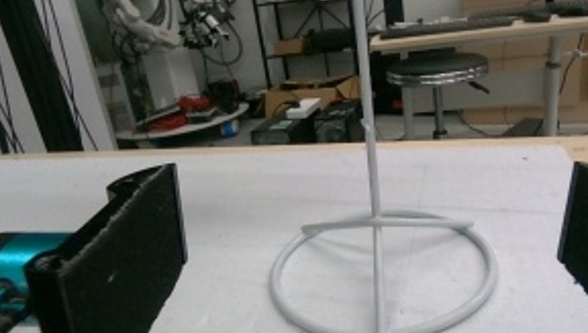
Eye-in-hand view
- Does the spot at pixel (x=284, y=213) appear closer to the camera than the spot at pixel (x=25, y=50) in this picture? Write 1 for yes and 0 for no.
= 1
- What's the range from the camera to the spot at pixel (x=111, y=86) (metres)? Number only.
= 3.21
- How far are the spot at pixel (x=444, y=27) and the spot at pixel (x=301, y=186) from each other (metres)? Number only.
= 1.25
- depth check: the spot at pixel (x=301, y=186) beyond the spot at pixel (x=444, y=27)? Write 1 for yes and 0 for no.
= 0
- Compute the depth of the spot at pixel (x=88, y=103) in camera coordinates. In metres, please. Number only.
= 2.27
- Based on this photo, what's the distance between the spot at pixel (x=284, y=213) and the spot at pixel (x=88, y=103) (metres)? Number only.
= 2.18
